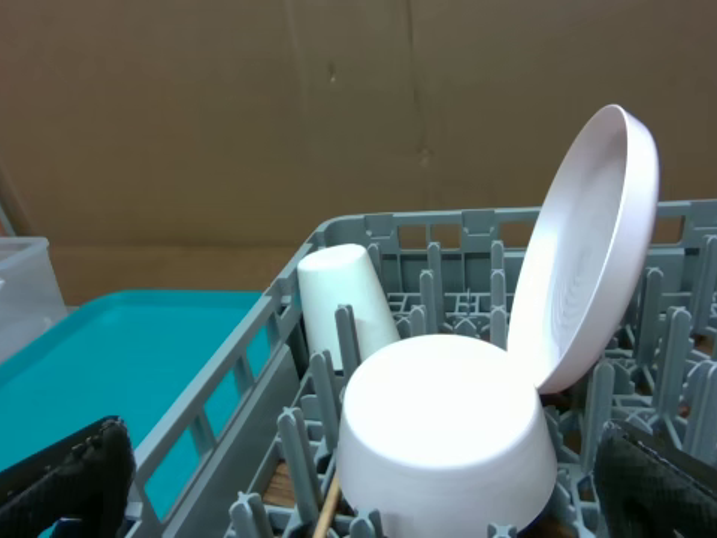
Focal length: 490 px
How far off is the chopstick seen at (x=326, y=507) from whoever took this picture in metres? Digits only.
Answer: 0.270
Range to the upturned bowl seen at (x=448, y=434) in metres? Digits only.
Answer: 0.215
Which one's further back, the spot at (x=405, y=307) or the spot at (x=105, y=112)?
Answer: spot at (x=105, y=112)
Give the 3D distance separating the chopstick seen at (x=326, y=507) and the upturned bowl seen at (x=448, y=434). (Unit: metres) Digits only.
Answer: 0.100
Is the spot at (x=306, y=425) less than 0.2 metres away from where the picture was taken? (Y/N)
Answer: N.
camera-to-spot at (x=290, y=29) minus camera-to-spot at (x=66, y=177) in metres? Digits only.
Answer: -0.251
